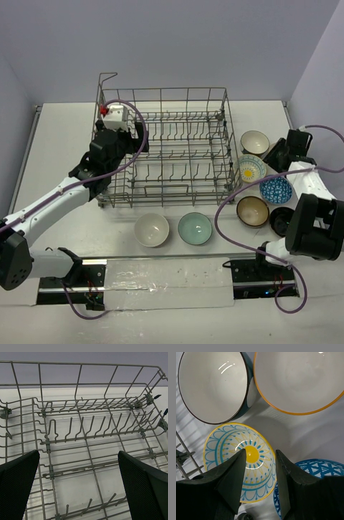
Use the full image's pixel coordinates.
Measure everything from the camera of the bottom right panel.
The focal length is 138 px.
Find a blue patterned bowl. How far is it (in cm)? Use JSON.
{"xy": [325, 469], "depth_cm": 19.8}
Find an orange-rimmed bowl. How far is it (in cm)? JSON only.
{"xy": [304, 380], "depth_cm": 19.3}
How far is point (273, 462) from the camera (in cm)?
20.9
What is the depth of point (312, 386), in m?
0.190
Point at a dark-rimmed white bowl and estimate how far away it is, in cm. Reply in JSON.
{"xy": [213, 385], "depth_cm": 23.1}
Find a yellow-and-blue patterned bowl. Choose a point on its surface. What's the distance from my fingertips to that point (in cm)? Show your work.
Where the fingertips would meet: at (259, 452), depth ≈ 14.9 cm
Yellow-and-blue patterned bowl: at (225, 446), depth ≈ 23.8 cm
Ahead = object depth − fingertip depth = 23.8 − 14.9 = 8.9 cm
Right of the fingertips ≈ -6.2 cm
Down from the fingertips ≈ 0.2 cm
Total distance = √(ahead² + right² + down²) = √(8.9² + (-6.2)² + 0.2²) = 10.8 cm
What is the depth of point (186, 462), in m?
0.305
